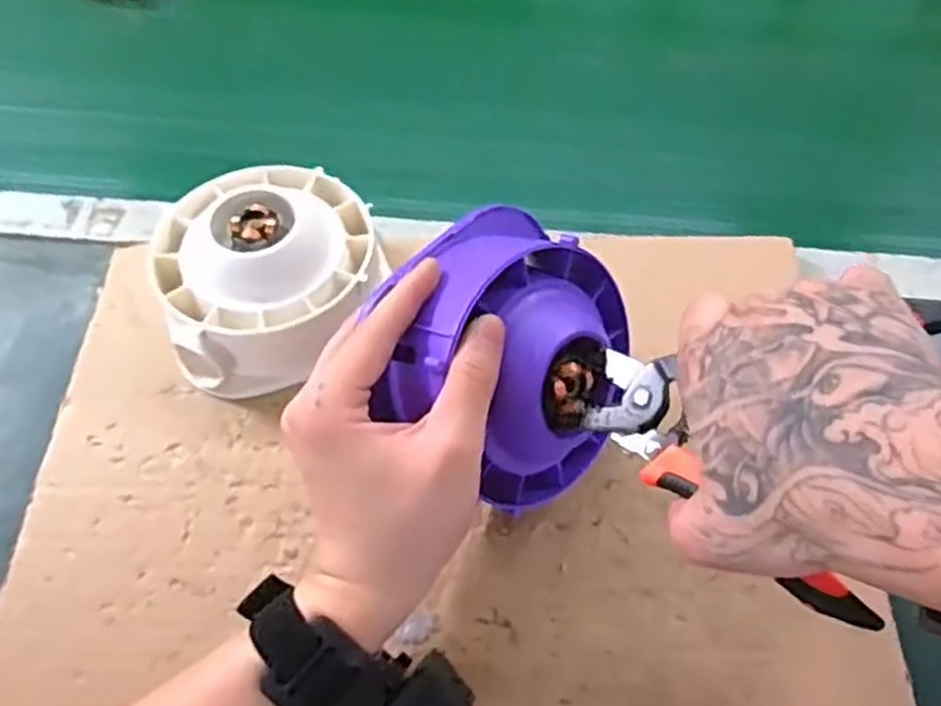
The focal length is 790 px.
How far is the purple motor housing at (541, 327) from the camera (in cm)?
39.0
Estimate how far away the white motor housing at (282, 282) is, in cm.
47.8
